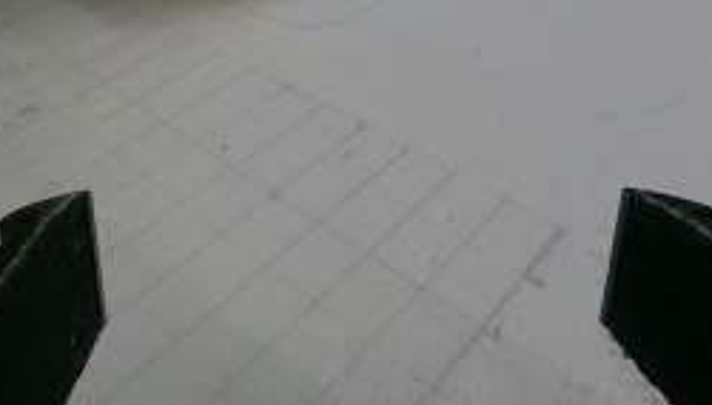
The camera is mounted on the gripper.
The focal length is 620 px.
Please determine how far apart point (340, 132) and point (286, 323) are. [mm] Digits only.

85

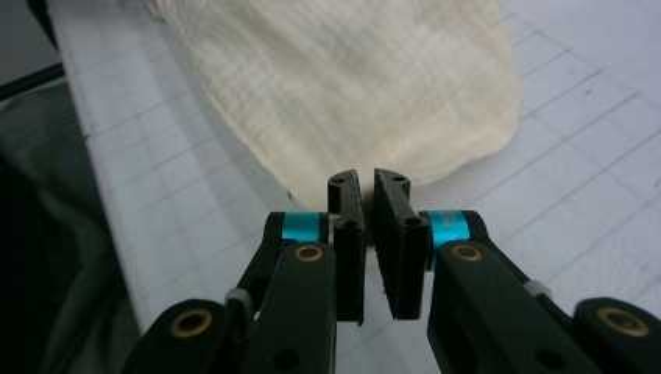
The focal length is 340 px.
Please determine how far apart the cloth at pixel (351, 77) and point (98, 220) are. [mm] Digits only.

224

